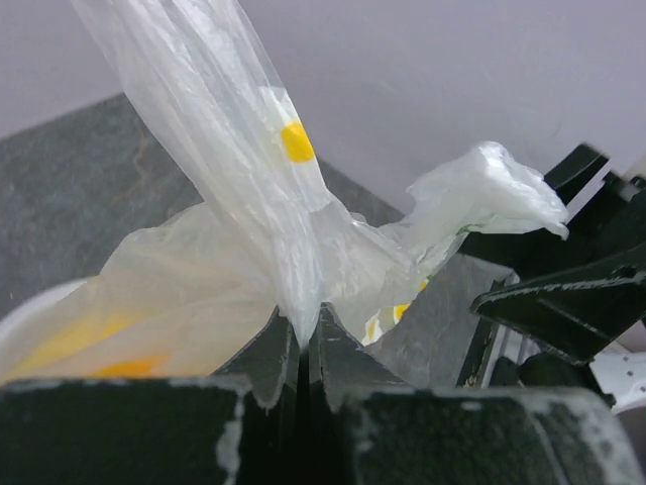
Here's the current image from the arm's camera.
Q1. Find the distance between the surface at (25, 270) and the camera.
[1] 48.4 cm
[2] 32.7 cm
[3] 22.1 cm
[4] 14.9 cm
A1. 1

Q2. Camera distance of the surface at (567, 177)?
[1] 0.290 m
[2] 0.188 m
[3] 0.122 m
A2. 1

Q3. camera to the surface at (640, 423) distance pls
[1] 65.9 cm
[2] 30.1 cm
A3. 1

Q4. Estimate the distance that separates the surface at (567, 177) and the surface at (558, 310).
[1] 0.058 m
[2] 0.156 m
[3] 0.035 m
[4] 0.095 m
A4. 4

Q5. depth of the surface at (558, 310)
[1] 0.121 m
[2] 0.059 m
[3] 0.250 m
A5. 3

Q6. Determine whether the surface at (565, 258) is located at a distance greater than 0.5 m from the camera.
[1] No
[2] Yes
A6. 1

